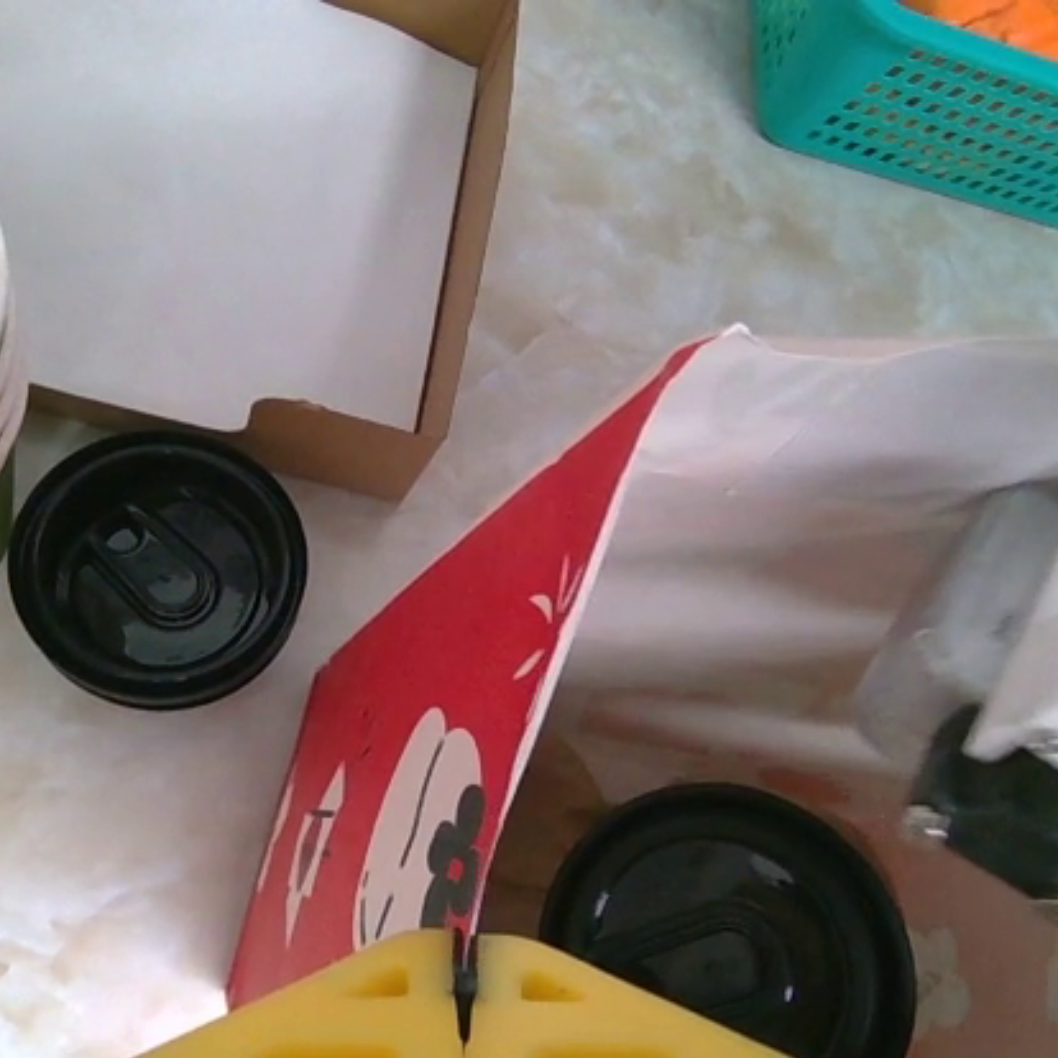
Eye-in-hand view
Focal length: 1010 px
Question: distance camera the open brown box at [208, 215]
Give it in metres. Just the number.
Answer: 0.372

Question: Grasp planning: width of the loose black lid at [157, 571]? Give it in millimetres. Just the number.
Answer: 91

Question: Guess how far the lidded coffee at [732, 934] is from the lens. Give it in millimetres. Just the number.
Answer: 238

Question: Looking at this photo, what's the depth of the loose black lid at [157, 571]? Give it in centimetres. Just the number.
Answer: 32.7

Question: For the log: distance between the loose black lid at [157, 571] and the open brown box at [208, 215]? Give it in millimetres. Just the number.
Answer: 142

